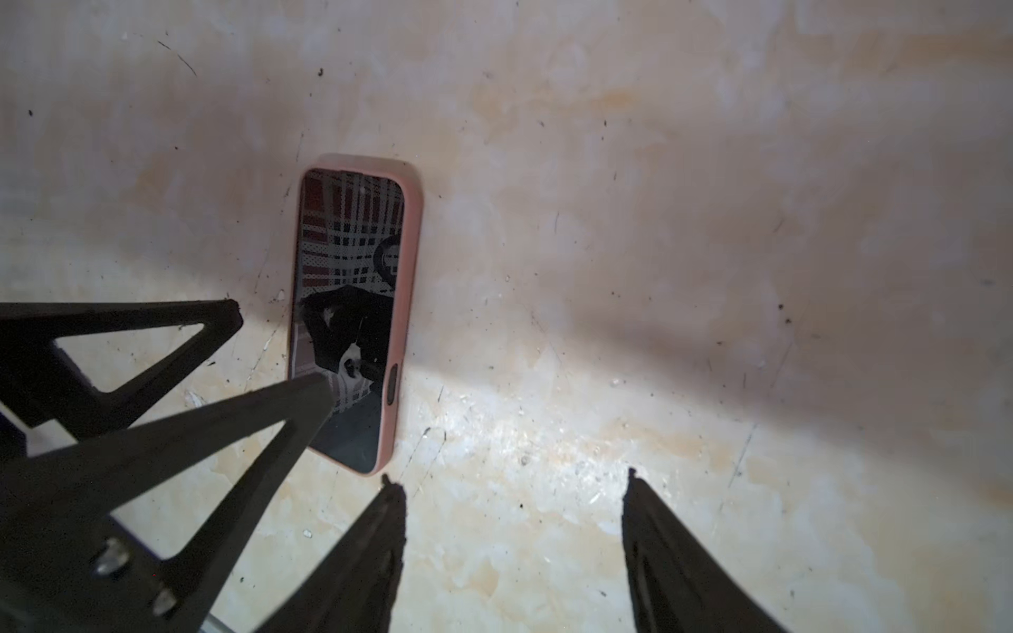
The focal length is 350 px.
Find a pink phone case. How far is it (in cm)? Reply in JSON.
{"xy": [411, 264], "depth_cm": 17.9}
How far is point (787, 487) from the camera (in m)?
0.13
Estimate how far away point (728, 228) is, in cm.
13.1
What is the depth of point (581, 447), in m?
0.16
